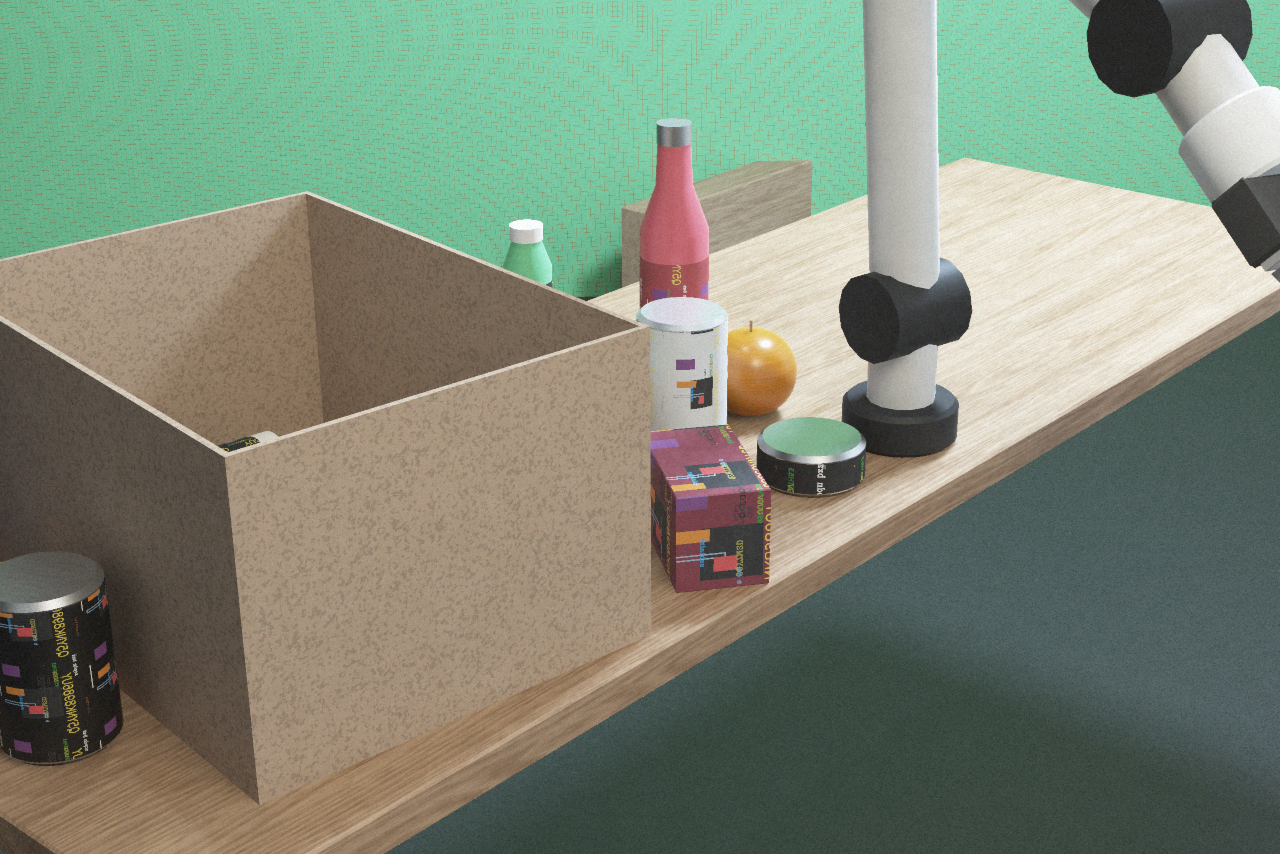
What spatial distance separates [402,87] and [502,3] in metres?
0.273

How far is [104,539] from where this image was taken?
3.911ft

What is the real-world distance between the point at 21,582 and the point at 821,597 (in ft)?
6.381

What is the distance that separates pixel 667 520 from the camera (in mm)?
1359

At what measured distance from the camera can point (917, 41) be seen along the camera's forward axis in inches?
57.61

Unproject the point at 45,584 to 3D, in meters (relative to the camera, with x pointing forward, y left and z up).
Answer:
(1.136, 0.348, -0.092)

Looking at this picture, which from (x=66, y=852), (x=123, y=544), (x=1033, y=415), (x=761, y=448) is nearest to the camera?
(x=66, y=852)

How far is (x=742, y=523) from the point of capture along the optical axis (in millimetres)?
1341

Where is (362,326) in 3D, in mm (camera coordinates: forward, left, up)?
(1473, 211, 76)

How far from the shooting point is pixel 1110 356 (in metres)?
1.764

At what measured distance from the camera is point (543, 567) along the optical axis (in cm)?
121.3

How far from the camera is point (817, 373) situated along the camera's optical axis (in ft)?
5.676

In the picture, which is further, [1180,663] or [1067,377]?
[1180,663]

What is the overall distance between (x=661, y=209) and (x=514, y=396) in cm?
52.3

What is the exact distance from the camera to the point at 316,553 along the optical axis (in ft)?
3.583

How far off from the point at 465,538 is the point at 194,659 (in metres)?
0.173

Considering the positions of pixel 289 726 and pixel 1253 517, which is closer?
pixel 289 726
